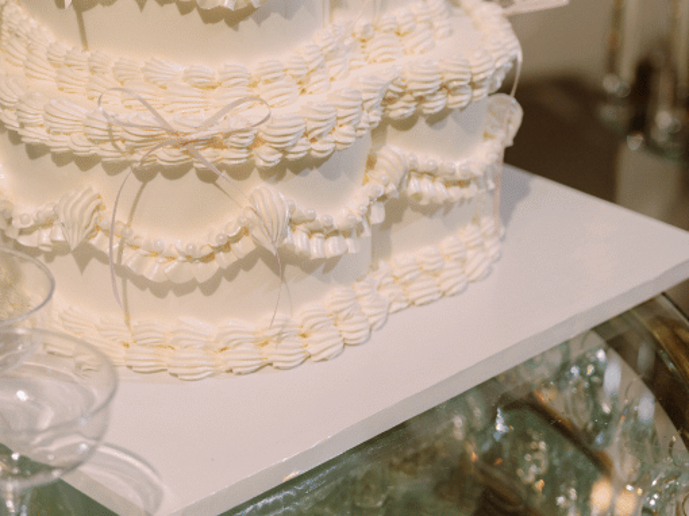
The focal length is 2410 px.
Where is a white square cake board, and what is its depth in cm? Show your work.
Position in the image: (392, 370)
Opposite edges: (91, 497), (678, 230)
Span in pixels = sqrt((678 - 91)^2 + (497 - 230)^2) = 645 px
Real span: about 28.2 cm
Depth = focal length * real span / span in pixels = 2410 * 28.2 / 645 = 105.4 cm
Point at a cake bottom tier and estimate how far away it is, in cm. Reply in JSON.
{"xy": [241, 266], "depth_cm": 105.6}
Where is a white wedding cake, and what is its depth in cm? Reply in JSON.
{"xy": [230, 45], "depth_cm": 103.8}
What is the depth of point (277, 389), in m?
1.046
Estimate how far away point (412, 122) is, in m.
1.095
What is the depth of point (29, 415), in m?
0.896
